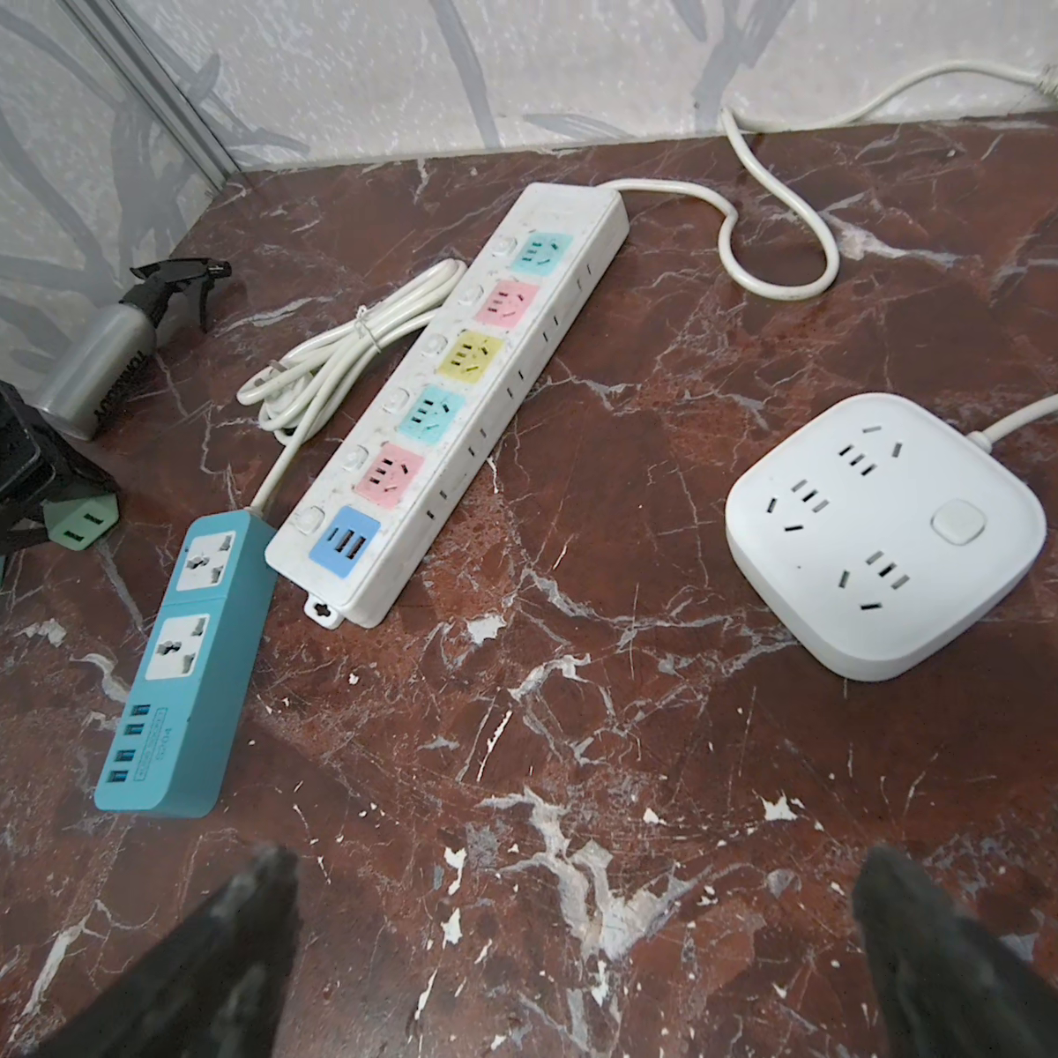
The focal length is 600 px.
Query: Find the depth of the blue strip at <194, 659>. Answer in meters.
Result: Approx. 0.32m.
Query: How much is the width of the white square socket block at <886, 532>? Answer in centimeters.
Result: Approx. 10cm.
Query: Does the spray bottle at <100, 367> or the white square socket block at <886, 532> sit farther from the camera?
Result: The spray bottle.
